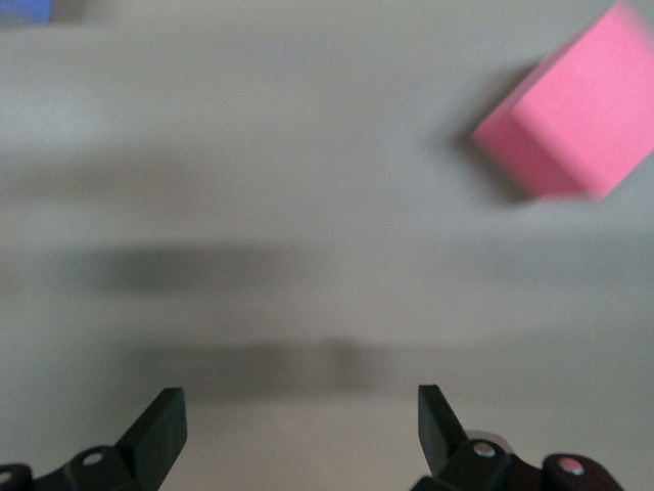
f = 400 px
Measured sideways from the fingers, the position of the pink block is 12.3 cm to the right.
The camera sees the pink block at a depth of 17.9 cm.
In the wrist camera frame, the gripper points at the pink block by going up.
